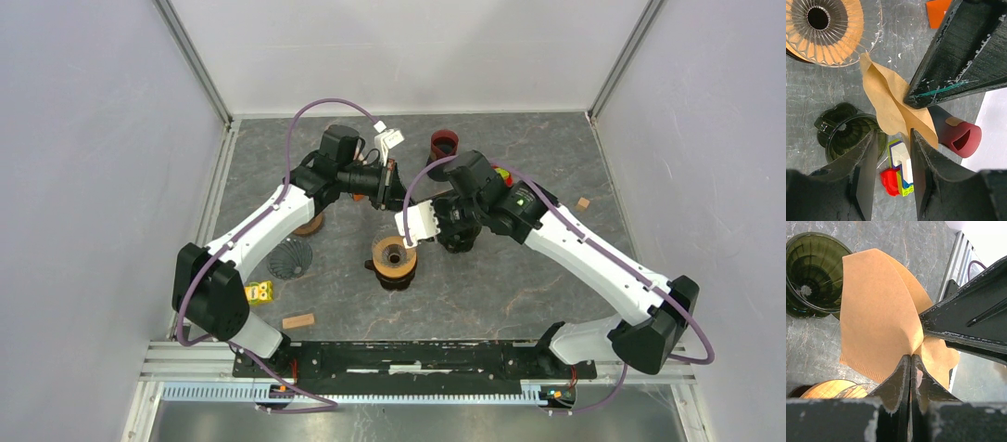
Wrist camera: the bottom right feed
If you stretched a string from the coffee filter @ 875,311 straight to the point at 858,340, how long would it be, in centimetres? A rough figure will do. approximately 4 cm
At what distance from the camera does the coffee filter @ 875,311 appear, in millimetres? approximately 156 mm
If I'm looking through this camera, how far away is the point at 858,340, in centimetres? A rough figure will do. approximately 18 cm
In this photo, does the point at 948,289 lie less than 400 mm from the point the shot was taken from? no
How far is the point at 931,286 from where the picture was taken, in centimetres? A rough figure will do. approximately 55 cm
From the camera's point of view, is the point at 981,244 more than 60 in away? no
